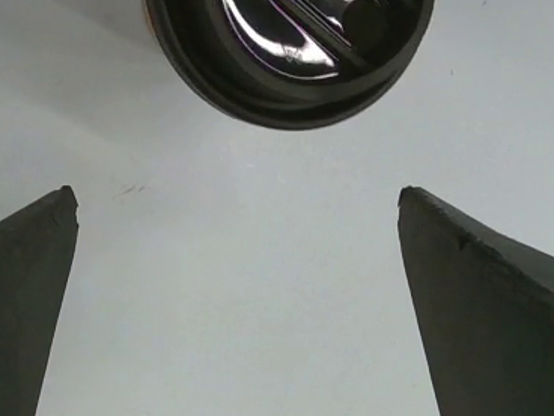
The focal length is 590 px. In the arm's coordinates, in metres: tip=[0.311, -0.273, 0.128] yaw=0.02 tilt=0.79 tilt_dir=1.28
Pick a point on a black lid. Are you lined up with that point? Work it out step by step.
Black lid: at (301, 48)
Where the gripper would land, going straight down: (161, 141)
Error right in the image ≈ 0.023 m
Error up in the image ≈ 0.039 m
Image right, in the arm's axes = (cos(yaw), sin(yaw)) = (cos(0.02), sin(0.02)) = (1.000, 0.020)
Image up, in the arm's axes = (-sin(yaw), cos(yaw)) = (-0.020, 1.000)
Move = error right * image right + error up * image up = 0.023 * (1.000, 0.020) + 0.039 * (-0.020, 1.000) = (0.022, 0.039) m
New position = tip + move = (0.311, -0.273) + (0.022, 0.039) = (0.333, -0.234) m
Distance to move = sqrt(0.022^2 + 0.039^2) = 0.045 m
Lined up (within 0.02 m)? 0.045 >= 0.02, so no
